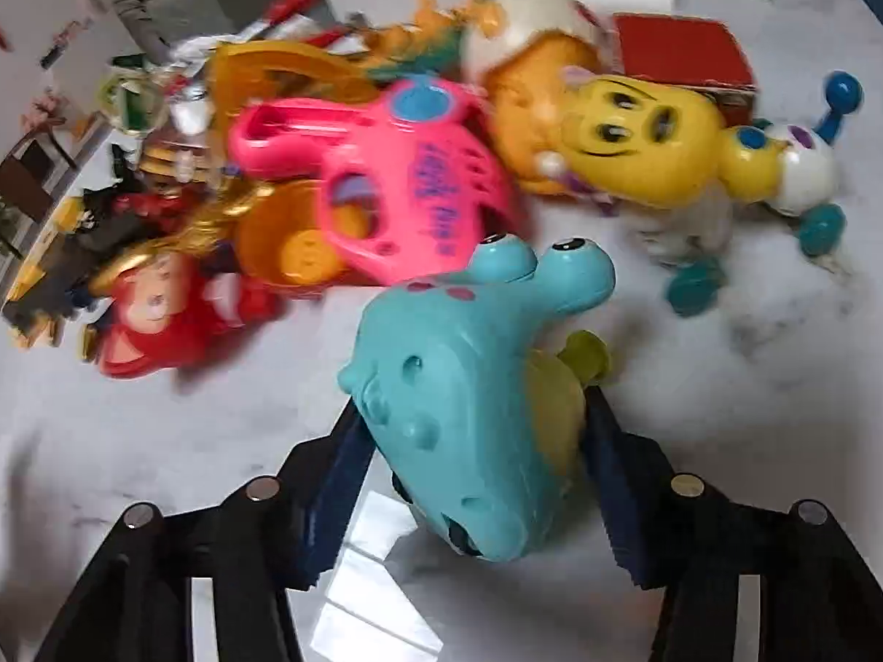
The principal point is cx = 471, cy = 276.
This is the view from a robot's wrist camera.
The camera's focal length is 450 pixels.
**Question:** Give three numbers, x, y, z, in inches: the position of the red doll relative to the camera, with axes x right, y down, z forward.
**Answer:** (-4.5, 0.2, 5.5)

